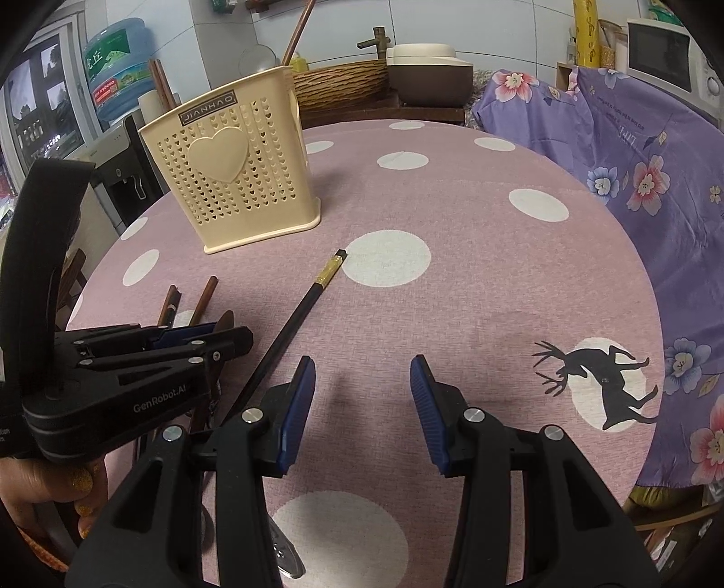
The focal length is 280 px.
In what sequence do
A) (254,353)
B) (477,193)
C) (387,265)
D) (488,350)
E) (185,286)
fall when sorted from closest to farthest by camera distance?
(488,350) < (254,353) < (387,265) < (185,286) < (477,193)

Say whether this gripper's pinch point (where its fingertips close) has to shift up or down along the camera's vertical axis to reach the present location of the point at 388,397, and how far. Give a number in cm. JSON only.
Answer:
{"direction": "down", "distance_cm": 2.1}

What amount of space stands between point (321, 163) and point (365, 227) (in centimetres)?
19.7

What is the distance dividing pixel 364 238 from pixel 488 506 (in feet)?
0.726

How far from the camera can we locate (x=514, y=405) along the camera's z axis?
0.413ft

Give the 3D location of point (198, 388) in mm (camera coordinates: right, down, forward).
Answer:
(-63, 37, 89)

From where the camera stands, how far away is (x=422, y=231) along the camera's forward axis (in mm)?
235

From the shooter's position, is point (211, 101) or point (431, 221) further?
point (431, 221)

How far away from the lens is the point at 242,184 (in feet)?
0.713

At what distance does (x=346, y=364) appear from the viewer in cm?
16.1

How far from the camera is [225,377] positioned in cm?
16.3

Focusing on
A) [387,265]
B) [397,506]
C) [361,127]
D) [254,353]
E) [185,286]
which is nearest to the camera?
[397,506]

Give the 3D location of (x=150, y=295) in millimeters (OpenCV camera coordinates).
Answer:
(-230, 4, 238)

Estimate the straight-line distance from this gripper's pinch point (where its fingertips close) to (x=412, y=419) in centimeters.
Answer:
3.9

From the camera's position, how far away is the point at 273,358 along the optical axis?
0.545ft

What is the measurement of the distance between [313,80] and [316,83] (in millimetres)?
12

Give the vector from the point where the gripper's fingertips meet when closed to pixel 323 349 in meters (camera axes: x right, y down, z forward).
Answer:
(-0.026, -0.001, 0.041)

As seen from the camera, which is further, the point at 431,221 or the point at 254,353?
the point at 431,221

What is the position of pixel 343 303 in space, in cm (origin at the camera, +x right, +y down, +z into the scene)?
(-1.3, 0.8, 19.3)

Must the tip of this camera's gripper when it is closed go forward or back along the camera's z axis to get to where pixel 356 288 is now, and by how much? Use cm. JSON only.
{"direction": "forward", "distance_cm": 7.1}

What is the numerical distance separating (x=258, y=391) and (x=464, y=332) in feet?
0.433

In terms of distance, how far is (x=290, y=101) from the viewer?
178 millimetres

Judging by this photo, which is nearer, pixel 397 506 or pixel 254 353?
pixel 397 506

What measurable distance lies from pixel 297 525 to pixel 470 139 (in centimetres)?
52.2

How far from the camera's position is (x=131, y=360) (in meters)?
0.083

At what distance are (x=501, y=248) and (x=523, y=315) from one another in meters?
0.070

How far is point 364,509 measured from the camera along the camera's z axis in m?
0.103
